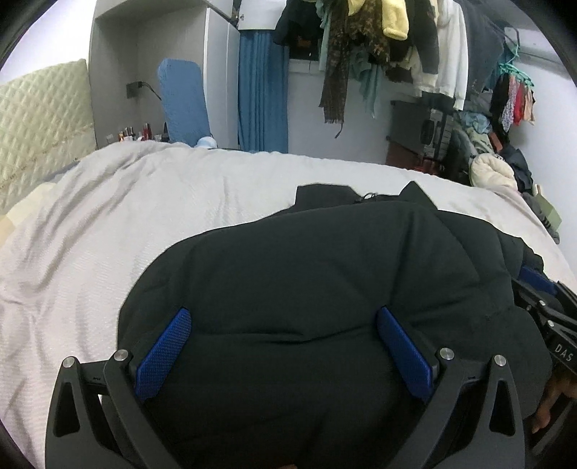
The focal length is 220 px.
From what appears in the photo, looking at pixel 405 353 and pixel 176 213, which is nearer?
pixel 405 353

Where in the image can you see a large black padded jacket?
(325,274)

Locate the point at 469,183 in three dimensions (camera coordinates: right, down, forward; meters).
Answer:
(1.491, -0.480, 1.275)

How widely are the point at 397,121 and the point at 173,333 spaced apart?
2157 millimetres

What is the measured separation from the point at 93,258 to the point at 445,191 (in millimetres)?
818

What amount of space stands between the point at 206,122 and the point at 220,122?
319 millimetres

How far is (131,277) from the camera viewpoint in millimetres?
232

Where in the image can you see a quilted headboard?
(40, 119)

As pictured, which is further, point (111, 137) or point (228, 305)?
point (111, 137)

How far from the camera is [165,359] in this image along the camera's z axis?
0.080m

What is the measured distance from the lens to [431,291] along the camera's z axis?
119mm

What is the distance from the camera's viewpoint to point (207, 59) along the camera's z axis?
79.7 cm

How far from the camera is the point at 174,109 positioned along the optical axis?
2.154ft

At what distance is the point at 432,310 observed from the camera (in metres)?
0.113

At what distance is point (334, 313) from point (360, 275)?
0.092 ft

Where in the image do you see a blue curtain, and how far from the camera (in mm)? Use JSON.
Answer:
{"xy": [261, 90], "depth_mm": 1491}

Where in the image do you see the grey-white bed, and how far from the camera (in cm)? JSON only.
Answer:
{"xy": [126, 217], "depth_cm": 33.1}

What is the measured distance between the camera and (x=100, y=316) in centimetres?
18.1

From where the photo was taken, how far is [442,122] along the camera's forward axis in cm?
114.4

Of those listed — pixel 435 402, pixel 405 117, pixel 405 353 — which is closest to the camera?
pixel 435 402

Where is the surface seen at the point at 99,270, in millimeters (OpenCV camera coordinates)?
(-258, 38, 232)
